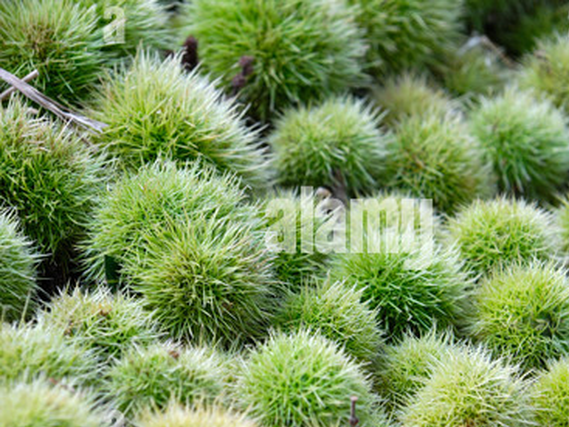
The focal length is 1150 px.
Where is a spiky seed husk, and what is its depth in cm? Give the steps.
Location: (175, 120)
Endpoints: (101, 89), (265, 162)
Apparent size = sqrt((265 - 101)^2 + (162 - 89)^2) = 180 px
Physical size: about 7.0 cm
Distance from the camera = focal length * physical size / apparent size = 1150 * 7.0 / 180 = 44.7 cm
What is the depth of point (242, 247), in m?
0.420
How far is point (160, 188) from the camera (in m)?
0.424
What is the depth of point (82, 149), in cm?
43.6
